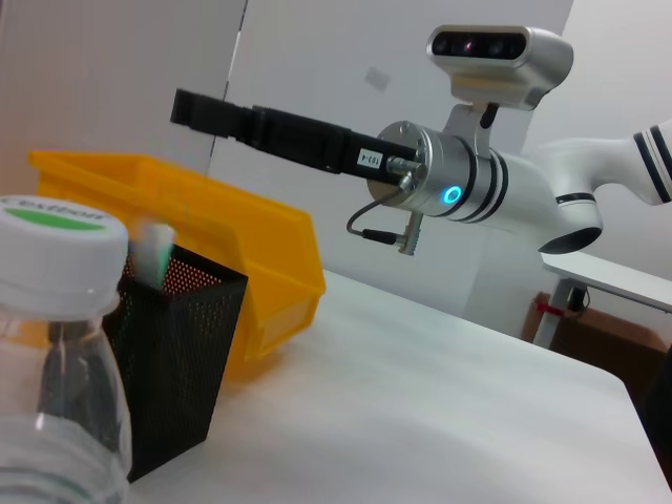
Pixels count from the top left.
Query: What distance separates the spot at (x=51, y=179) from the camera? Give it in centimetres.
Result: about 48.9 cm
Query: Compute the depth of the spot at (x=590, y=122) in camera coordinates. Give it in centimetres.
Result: about 246.7 cm
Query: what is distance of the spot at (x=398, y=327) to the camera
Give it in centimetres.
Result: about 71.8 cm
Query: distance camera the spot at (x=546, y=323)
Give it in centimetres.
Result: about 209.5 cm
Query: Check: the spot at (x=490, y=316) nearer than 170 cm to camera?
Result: no
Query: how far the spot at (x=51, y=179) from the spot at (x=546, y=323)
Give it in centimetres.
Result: about 187.1 cm
